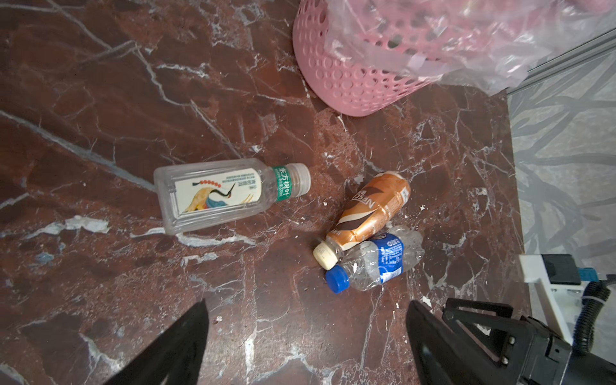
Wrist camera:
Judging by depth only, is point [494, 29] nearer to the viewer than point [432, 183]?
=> yes
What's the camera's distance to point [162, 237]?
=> 23.0 cm
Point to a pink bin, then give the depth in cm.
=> [350, 83], 28.7 cm
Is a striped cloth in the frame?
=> no
